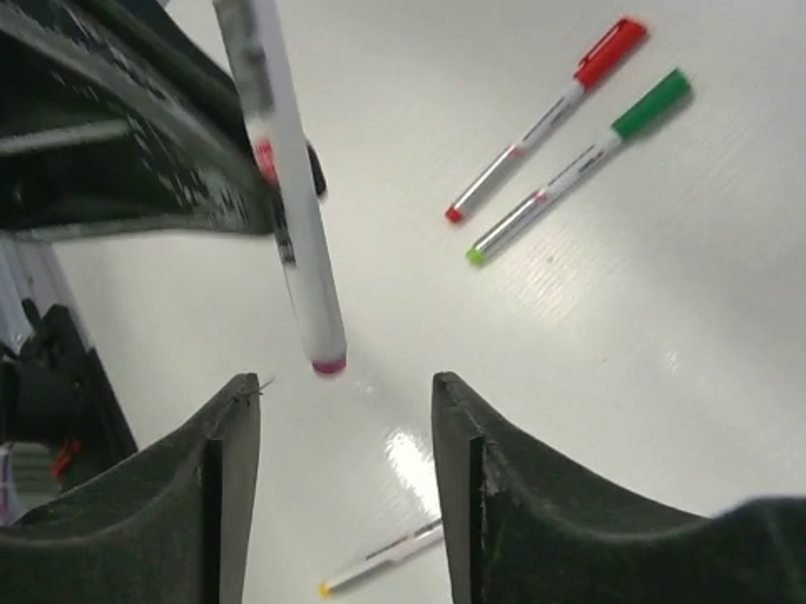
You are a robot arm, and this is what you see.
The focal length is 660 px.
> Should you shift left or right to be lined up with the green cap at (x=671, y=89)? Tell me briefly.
The green cap at (x=671, y=89) lies to the gripper's right.
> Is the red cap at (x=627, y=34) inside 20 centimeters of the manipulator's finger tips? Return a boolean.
False
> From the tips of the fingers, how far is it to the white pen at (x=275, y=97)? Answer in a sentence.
The straight-line distance between the gripper tips and the white pen at (x=275, y=97) is 6.5 centimeters.
